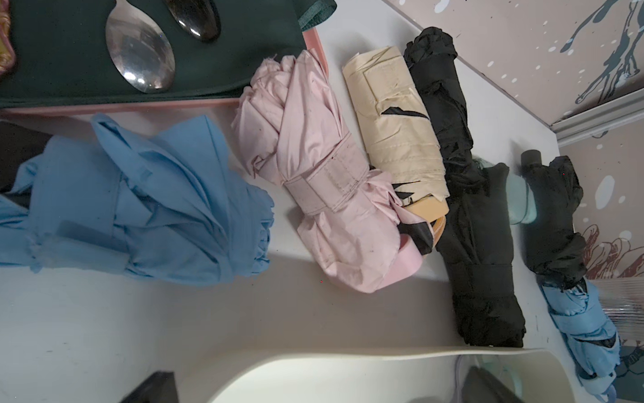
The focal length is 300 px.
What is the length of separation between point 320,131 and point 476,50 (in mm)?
458

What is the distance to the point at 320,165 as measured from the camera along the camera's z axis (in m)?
0.207

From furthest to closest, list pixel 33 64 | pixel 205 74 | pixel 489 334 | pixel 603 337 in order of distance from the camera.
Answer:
pixel 603 337
pixel 489 334
pixel 205 74
pixel 33 64

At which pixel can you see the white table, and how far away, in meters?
(34, 344), 0.148 meters

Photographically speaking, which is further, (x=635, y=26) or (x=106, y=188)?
(x=635, y=26)

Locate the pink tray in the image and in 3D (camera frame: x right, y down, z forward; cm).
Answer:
(81, 106), at (-13.8, -5.0, 17.5)

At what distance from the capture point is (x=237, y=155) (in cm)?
22.8

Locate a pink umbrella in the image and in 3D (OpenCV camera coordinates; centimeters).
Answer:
(316,170), at (-0.4, -2.0, 20.7)

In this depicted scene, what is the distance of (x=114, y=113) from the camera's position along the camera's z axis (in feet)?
0.634

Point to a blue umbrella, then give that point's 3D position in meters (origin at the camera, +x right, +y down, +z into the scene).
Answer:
(104,199), at (-0.100, -0.001, 0.139)

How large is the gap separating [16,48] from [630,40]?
79.4 cm

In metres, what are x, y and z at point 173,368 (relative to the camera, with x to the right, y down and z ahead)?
(-0.088, 0.093, 0.178)

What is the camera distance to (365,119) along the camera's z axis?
0.299m

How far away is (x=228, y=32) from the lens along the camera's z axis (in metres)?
0.247

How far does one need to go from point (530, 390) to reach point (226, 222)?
32.8 cm

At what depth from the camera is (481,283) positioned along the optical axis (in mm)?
303

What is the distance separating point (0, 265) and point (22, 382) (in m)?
0.055

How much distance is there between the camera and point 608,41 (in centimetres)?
52.3

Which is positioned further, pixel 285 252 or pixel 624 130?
pixel 624 130

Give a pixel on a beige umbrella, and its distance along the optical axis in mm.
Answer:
[397, 124], 288 mm

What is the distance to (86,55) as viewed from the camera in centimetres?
18.5

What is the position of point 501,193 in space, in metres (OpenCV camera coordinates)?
(0.192, -0.008, 0.325)
